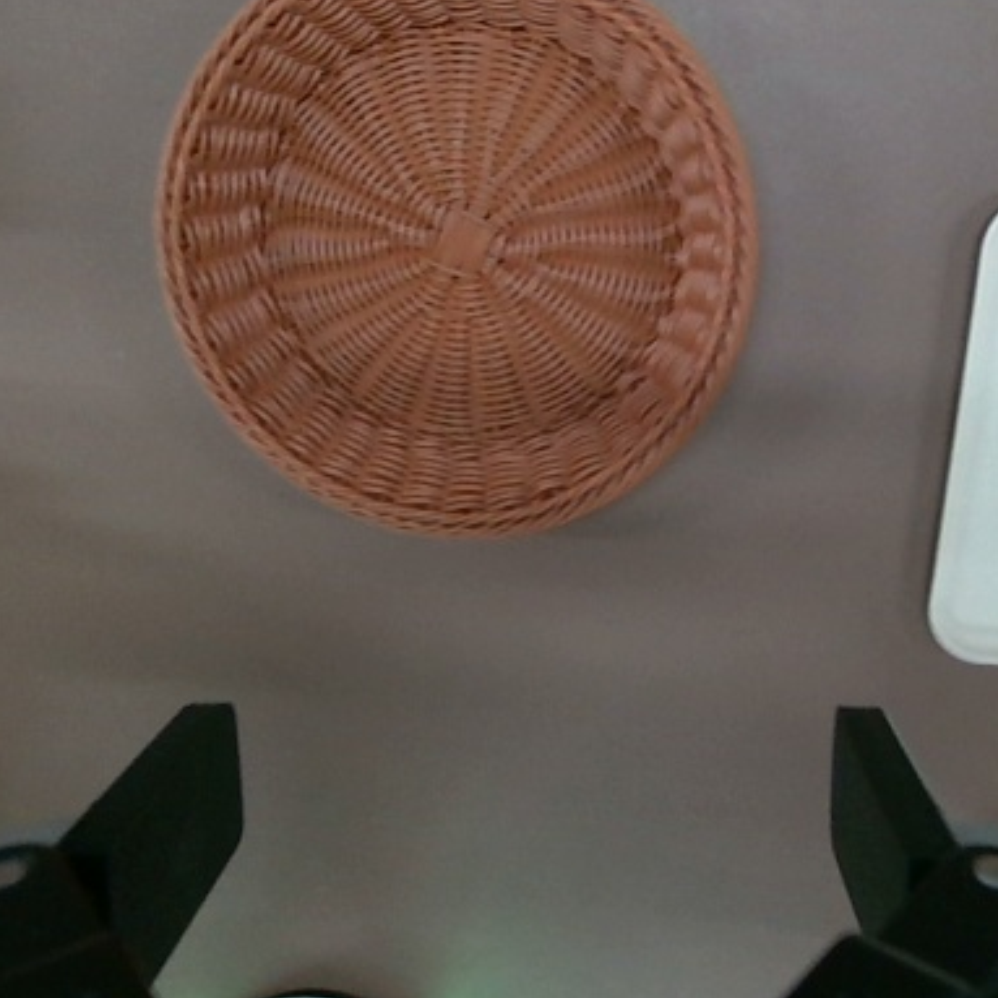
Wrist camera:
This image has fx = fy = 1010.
the basket located at 454,228 left/right from fingers (centimetres; positive means right): -7.1
the basket located at 454,228 depth from viewpoint (centimetres): 52.4
Camera frame vertical offset sign from the tool axis for the basket located at 454,228: up
